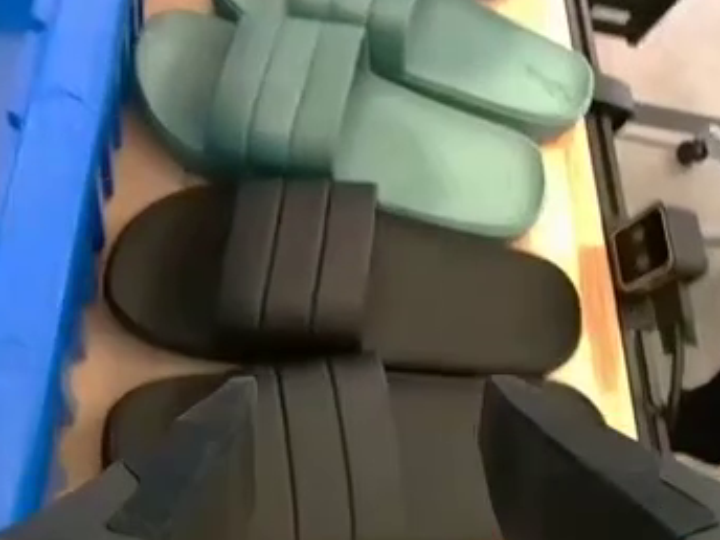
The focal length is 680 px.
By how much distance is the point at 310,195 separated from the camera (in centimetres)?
34.4

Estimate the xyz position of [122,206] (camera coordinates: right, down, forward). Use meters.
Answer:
(-0.133, -0.036, 0.372)

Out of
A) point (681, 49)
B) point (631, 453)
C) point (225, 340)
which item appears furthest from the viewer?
point (681, 49)

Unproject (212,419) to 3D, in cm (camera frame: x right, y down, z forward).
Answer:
(-1.9, 1.9, 8.6)

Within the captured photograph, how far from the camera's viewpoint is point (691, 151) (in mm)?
1724

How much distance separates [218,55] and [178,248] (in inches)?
5.06

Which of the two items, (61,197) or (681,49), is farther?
(681,49)

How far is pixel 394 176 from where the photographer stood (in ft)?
1.325

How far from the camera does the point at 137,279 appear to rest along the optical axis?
1.098 feet

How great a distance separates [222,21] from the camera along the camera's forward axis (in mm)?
415

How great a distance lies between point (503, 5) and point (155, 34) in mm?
267

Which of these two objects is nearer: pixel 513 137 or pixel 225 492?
pixel 225 492

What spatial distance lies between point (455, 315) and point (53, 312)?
261 millimetres

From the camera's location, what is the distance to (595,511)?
7.3 centimetres

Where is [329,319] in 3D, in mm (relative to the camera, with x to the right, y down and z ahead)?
(-15, 23, 318)

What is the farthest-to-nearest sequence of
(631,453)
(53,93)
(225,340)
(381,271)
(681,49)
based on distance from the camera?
(681,49)
(381,271)
(225,340)
(53,93)
(631,453)

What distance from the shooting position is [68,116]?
0.541 ft

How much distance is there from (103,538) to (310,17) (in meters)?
0.396

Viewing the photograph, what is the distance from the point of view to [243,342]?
321 mm

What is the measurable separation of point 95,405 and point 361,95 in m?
0.237

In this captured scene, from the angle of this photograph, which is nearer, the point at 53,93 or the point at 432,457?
the point at 53,93

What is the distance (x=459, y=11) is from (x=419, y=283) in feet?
0.679

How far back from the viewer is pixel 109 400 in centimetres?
32.6
